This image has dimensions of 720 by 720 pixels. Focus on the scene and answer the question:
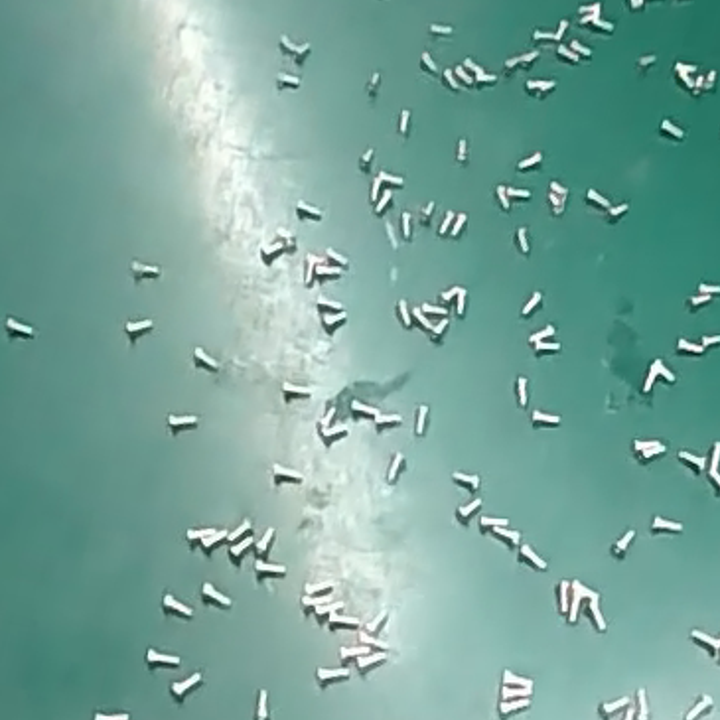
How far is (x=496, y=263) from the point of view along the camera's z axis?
210 mm

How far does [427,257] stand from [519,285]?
1.8 centimetres

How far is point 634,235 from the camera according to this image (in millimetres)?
212

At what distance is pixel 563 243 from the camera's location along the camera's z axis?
212mm

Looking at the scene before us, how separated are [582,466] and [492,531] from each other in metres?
0.018

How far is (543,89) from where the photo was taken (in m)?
0.235

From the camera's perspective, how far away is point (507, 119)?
232 millimetres

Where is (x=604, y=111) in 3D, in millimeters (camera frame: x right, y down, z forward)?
(47, -48, 230)

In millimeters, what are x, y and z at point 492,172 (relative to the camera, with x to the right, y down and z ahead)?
(25, -35, 222)

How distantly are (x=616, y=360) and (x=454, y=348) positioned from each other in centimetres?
2.7

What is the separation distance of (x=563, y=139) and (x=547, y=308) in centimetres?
4.0

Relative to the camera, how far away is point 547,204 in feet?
0.714

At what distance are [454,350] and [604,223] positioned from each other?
38 mm

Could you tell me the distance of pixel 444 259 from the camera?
21.3 cm

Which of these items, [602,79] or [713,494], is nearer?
[713,494]

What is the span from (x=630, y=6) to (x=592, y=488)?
0.117 metres

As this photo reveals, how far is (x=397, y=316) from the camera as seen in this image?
0.205 m

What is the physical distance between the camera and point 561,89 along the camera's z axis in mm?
235

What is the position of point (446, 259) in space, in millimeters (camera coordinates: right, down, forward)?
(16, -18, 213)
